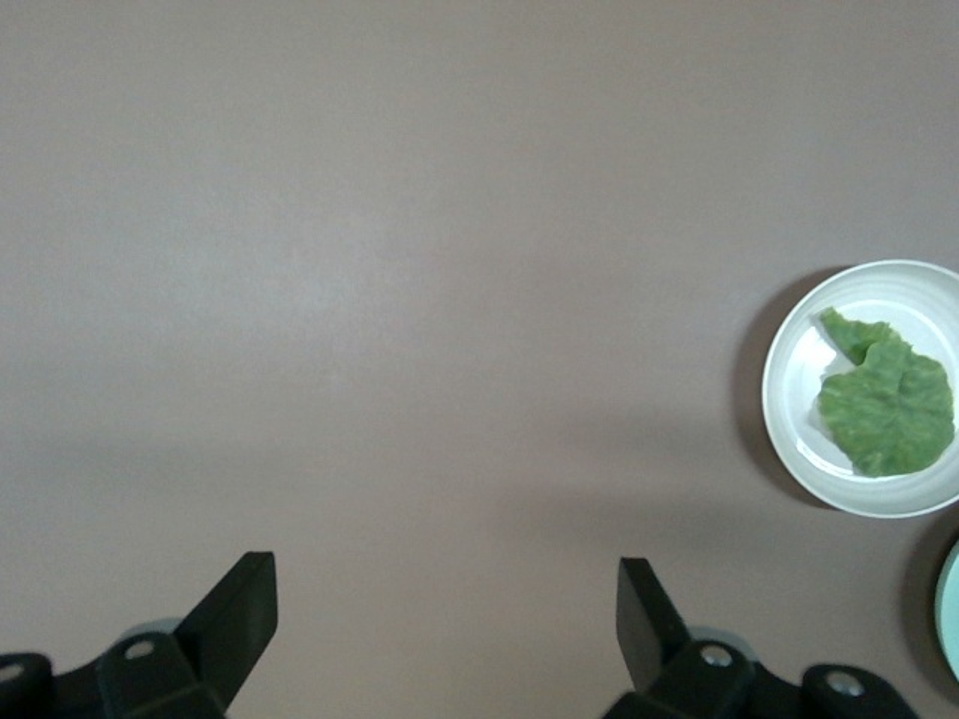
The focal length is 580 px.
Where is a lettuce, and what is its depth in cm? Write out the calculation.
Location: (887, 406)
Edge pixels: (881, 476), (889, 323)
Size in the image = sqrt((889 - 881)^2 + (476 - 323)^2) = 153 px
Physical size: about 12.0 cm
Depth = focal length * physical size / size in the image = 580 * 12.0 / 153 = 45.5 cm
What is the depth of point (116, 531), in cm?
47.1
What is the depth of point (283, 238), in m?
0.461
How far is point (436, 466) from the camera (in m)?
0.468
